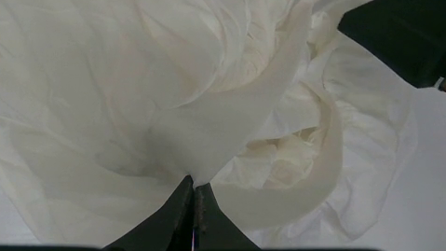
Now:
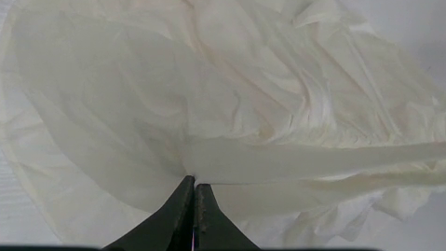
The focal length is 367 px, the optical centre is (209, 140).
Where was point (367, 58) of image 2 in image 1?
hidden
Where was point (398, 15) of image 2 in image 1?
hidden
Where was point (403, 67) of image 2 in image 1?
hidden
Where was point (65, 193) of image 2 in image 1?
[24, 179]
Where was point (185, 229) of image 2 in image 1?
on the gripper
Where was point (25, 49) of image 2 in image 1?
out of view
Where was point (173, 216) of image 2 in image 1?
on the gripper
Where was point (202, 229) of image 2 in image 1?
on the gripper
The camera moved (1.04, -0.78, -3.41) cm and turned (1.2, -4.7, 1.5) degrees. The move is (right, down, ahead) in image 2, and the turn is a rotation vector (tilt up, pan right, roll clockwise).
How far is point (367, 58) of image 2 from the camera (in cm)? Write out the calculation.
Same point in image 1: hidden, so can't triangulate
Estimated depth ≈ 37.5 cm
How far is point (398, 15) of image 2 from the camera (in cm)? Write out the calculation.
Same point in image 1: hidden, so can't triangulate
Estimated depth ≈ 41.6 cm
